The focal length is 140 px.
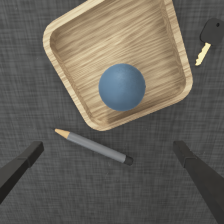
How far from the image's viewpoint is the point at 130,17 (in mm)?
169

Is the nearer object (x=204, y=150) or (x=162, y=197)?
(x=204, y=150)

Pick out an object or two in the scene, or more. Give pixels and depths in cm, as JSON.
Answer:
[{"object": "key", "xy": [211, 35], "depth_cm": 17.1}, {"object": "ball", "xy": [122, 87], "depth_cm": 14.3}, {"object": "marker", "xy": [95, 146], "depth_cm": 22.5}, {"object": "tray", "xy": [115, 42], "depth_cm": 17.9}]

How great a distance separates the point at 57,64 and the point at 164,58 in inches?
5.36

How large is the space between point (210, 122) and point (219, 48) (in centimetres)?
10.5

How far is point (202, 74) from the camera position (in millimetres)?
190

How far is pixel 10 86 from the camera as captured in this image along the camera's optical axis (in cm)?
21.0

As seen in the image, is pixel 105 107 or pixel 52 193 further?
pixel 52 193

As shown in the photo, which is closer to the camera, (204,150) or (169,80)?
(169,80)

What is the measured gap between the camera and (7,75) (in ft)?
0.671

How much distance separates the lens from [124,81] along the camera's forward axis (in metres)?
0.142

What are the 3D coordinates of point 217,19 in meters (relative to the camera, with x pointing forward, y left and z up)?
(0.165, -0.125, 0.110)

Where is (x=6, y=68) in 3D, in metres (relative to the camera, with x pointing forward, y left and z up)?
(0.201, 0.149, 0.061)

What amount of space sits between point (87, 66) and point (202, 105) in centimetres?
17.5

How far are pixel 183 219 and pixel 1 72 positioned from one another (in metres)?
0.428

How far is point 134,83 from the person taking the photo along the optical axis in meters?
0.145

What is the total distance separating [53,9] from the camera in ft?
0.567

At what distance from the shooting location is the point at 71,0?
0.553 ft
